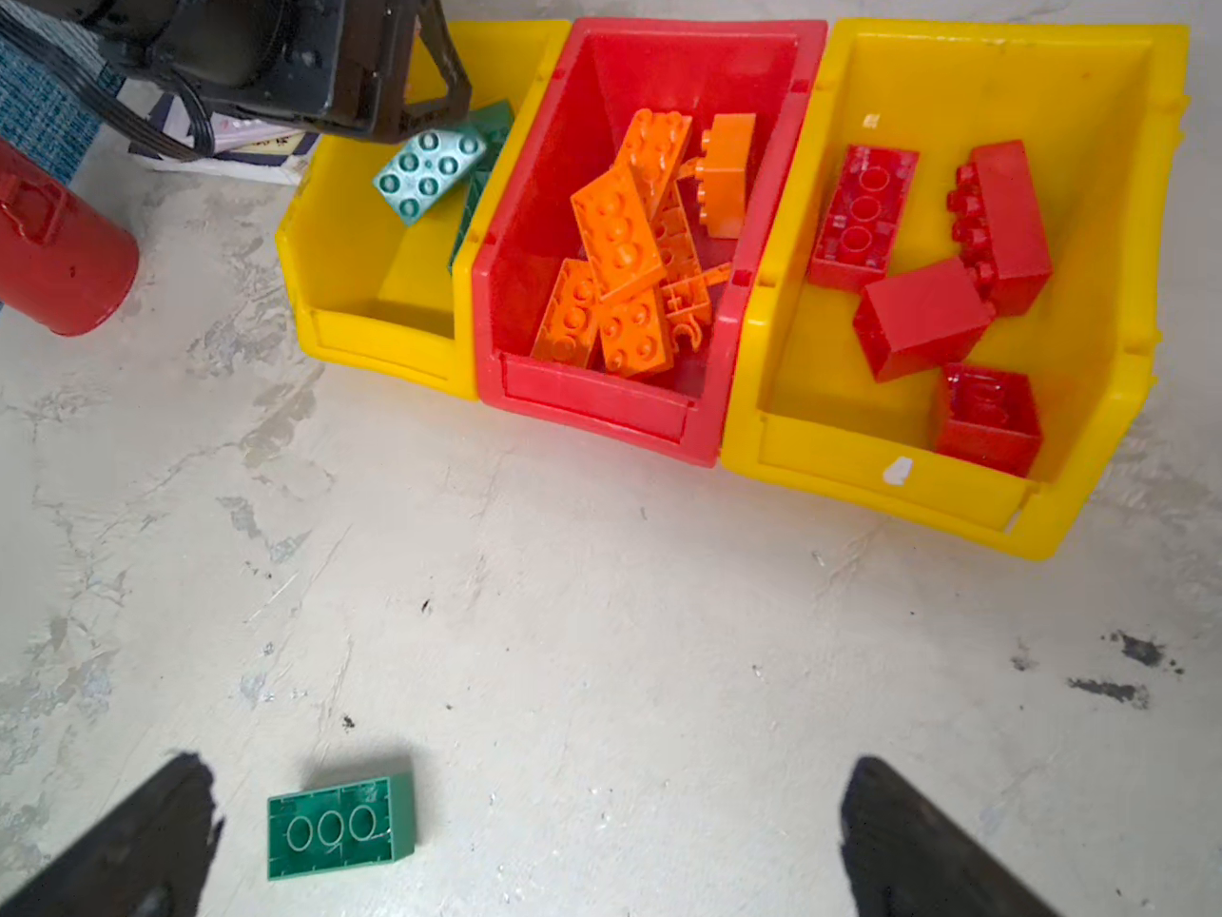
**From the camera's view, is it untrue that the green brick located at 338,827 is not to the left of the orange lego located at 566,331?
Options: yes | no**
yes

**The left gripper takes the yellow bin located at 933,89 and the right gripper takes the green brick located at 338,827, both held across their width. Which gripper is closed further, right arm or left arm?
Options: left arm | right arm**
right arm

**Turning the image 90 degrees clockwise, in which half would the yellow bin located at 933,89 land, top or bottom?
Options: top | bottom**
bottom

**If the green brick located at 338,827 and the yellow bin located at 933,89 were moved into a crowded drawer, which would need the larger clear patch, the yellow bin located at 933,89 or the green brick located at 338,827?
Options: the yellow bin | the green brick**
the yellow bin

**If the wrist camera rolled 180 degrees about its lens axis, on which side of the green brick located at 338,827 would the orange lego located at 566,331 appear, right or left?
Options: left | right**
left

